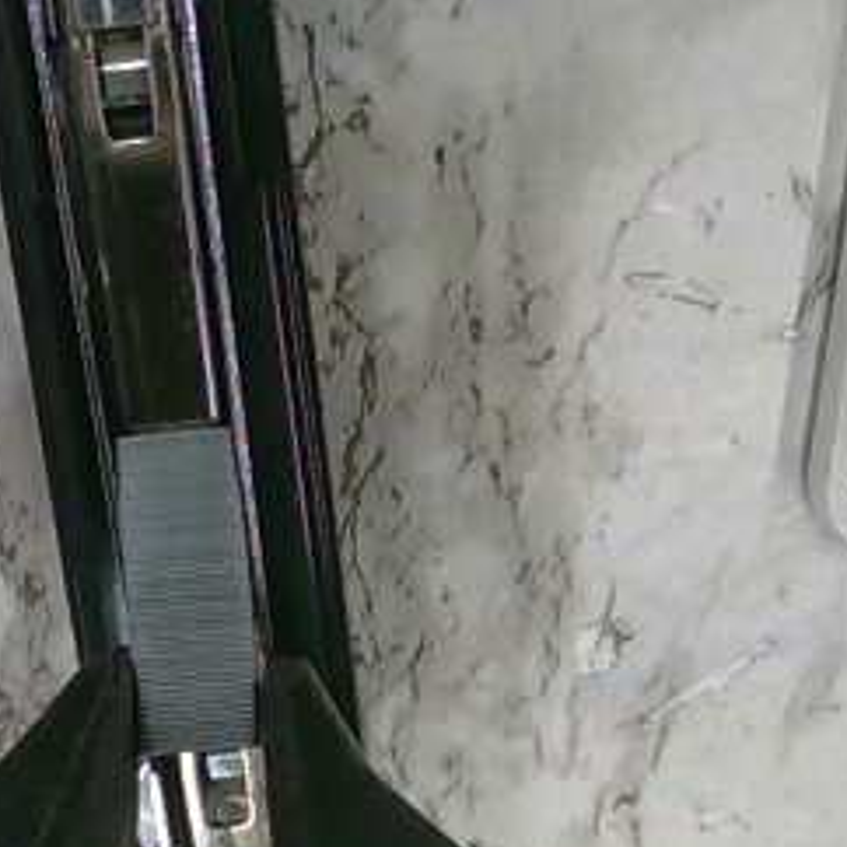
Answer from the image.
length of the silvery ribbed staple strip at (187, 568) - 1.3 in
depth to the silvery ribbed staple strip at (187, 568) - 5.6 in
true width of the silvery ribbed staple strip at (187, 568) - 0.5 in
